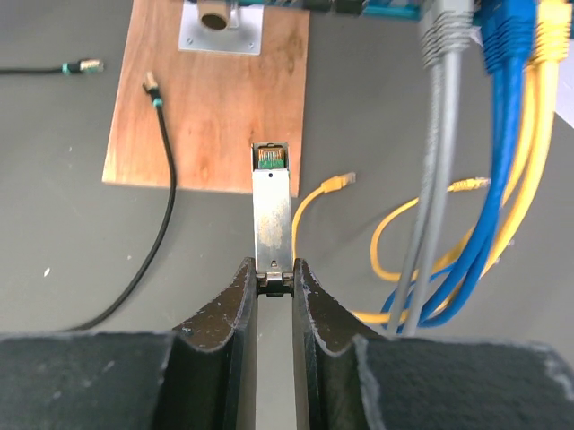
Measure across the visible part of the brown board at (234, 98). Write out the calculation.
Actual span ≈ 21.9 cm
Opposite edges: (119, 90), (303, 103)
Apparent span = √((303 − 119)² + (103 − 90)²) = 184 px
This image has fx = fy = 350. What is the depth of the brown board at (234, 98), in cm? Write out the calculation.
Depth = focal length × actual span / apparent span = 350 × 21.9 / 184 = 41.7 cm
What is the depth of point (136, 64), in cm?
41.9
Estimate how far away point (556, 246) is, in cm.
41.2
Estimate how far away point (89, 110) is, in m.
0.416
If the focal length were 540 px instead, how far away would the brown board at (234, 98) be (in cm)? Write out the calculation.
Depth = focal length × actual span / apparent span = 540 × 21.9 / 184 = 64.3 cm
